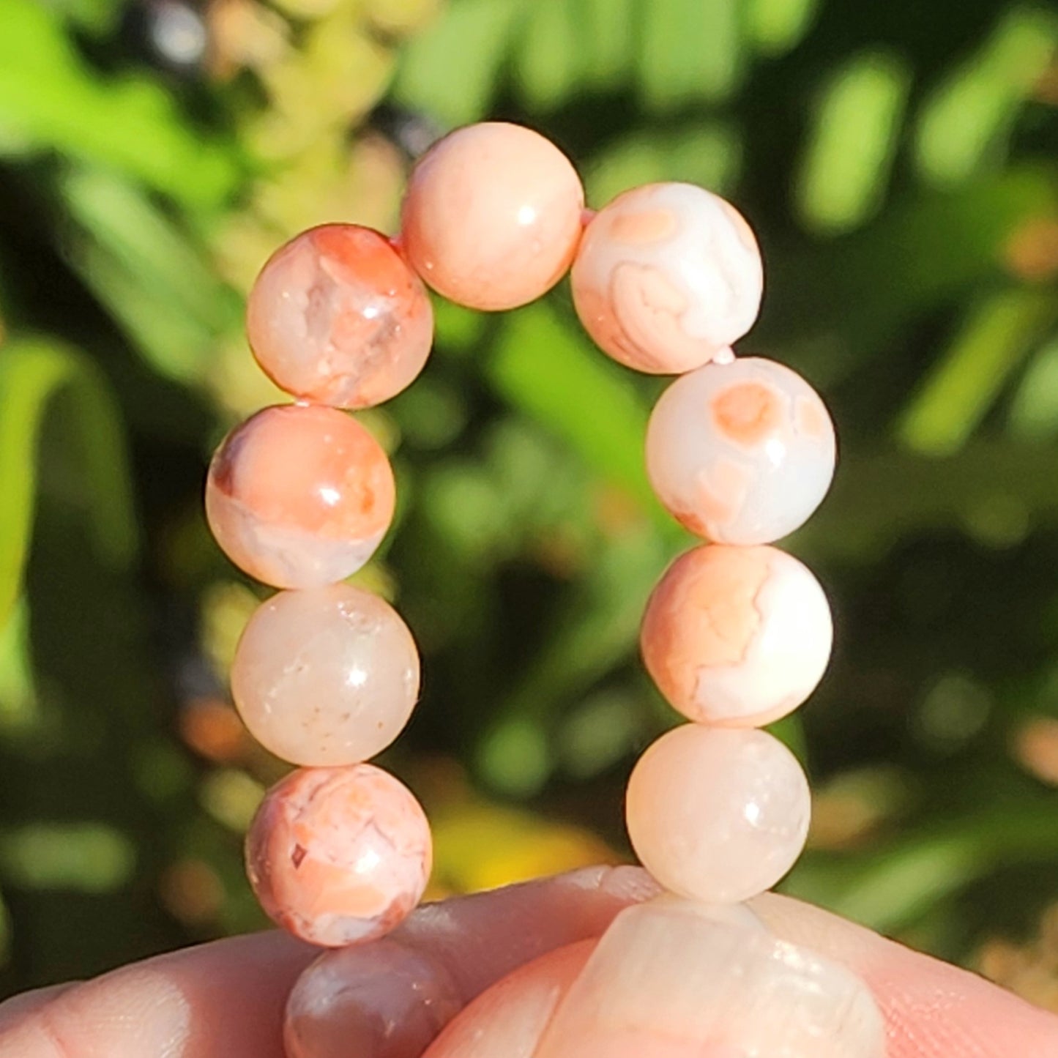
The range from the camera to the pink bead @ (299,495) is 10 centimeters.
